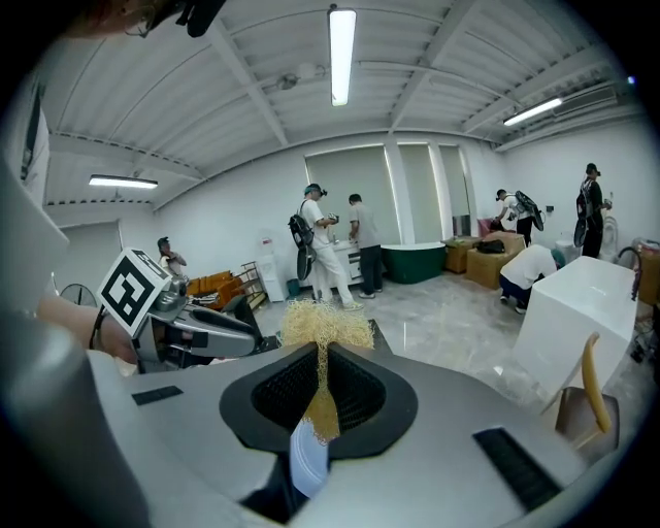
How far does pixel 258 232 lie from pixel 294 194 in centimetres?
95.8

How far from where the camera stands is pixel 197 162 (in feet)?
6.435

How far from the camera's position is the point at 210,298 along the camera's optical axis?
96.09 inches

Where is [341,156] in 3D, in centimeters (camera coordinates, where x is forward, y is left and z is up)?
(248.4, -23.1, 197.4)

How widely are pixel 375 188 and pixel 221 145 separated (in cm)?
274.5

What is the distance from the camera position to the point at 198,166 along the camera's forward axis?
208.5 cm

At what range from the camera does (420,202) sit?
264.6 cm

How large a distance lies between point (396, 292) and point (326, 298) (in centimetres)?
102.4

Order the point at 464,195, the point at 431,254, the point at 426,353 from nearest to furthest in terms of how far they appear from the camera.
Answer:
1. the point at 426,353
2. the point at 431,254
3. the point at 464,195

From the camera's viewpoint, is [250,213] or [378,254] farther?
[250,213]

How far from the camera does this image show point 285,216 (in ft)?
8.756

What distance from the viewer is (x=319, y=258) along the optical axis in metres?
1.955

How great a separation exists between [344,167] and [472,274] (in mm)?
2747

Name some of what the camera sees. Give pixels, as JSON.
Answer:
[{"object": "sponge", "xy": [324, 326]}]

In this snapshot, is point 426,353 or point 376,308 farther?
point 376,308

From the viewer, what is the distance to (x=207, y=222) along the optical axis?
105.63 inches

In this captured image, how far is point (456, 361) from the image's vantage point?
865 millimetres

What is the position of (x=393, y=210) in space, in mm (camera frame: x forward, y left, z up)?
(2710, -1202, 1018)
